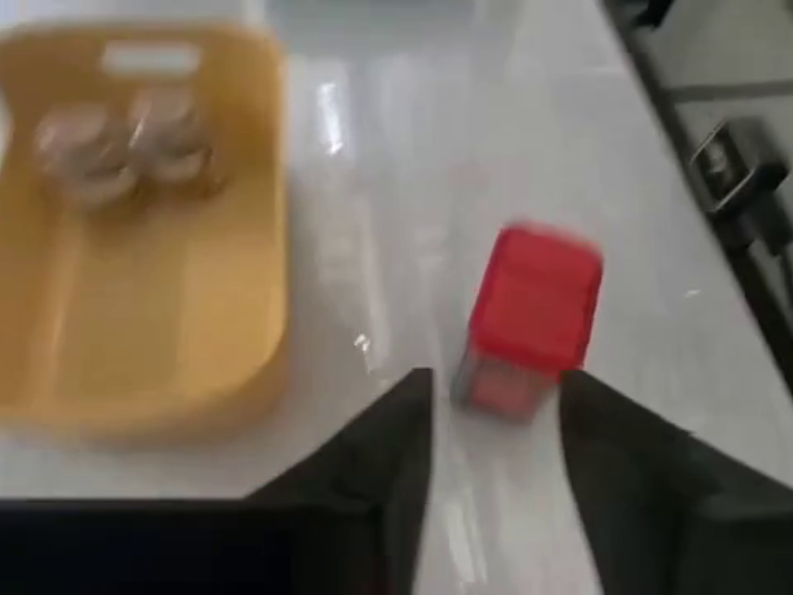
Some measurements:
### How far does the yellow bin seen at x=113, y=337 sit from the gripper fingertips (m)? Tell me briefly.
Approximately 0.246 metres.

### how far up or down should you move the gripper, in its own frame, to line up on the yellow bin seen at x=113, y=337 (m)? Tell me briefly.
It's 0.055 metres down in the gripper's frame.

